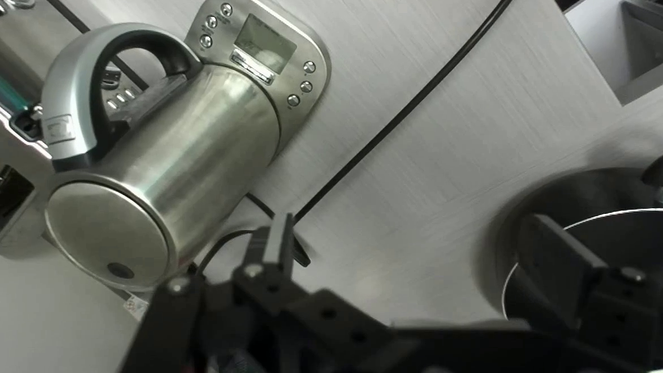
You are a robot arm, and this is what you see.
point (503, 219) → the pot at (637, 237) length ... 15.7 centimeters
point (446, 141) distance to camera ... 50.6 centimeters
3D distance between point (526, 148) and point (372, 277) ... 29.6 centimeters
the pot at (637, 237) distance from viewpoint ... 51.9 centimeters
